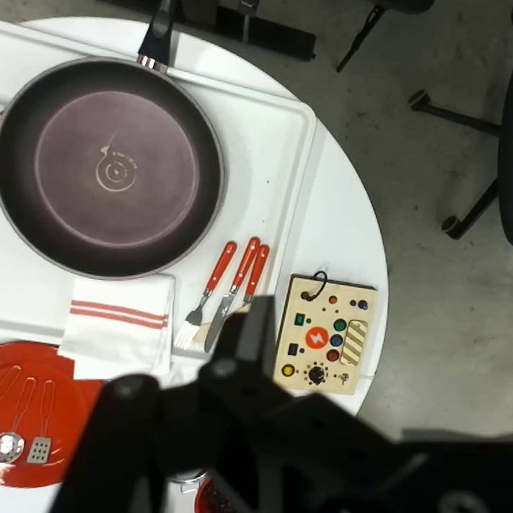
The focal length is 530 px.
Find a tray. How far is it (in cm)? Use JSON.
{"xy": [259, 153], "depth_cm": 81.1}
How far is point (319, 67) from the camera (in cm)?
147.9
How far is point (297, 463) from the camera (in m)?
0.089
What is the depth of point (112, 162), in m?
0.773
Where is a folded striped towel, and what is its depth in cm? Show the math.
Location: (119, 332)
Edge pixels: (66, 326), (172, 326)
Apparent size = 172 - 66 = 106 px
Actual size ≈ 15.9 cm
Distance from the camera = focal length × actual size / apparent size = 530 × 15.9 / 106 = 79.5 cm
